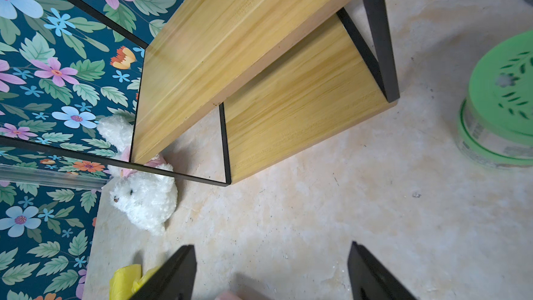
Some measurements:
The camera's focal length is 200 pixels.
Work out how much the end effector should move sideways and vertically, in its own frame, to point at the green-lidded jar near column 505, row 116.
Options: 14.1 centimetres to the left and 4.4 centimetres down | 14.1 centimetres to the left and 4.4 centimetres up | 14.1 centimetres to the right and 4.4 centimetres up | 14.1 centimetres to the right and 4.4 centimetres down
14.1 centimetres to the right and 4.4 centimetres up
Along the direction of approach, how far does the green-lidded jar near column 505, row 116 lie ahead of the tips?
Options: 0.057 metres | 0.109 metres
0.057 metres
